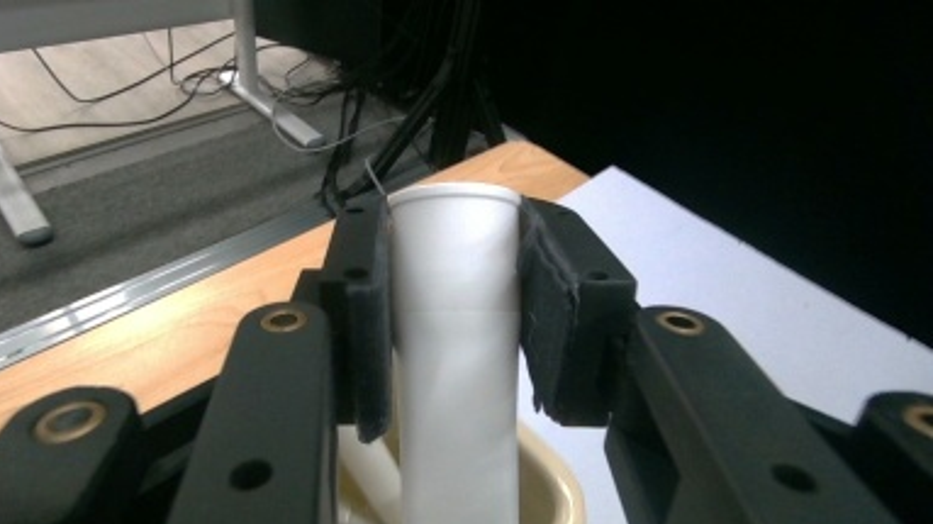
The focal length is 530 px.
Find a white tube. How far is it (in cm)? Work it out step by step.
Position in the image: (454, 232)
Endpoints: (403, 383), (515, 383)
Apparent size = 515 - 403 = 112 px
Actual size ≈ 2.1 cm
Distance = focal length · actual size / apparent size = 530 · 2.1 / 112 = 9.9 cm
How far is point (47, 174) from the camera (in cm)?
131.5
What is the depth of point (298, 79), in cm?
192.1
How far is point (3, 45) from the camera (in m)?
1.198
